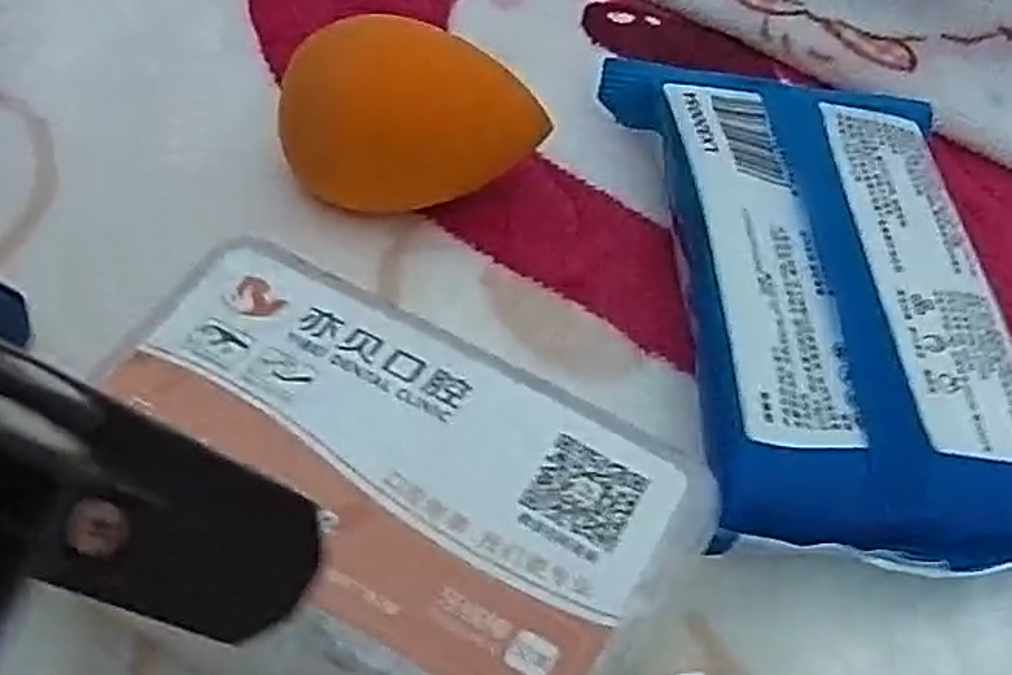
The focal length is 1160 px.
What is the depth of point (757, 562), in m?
0.19
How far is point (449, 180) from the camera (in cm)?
21.6
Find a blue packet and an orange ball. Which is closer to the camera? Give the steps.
Blue packet: at (867, 398), depth ≈ 18.9 cm
Orange ball: at (395, 119), depth ≈ 21.0 cm
Compare the depths: 18.9 < 21.0
Answer: blue packet
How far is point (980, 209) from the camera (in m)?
0.25
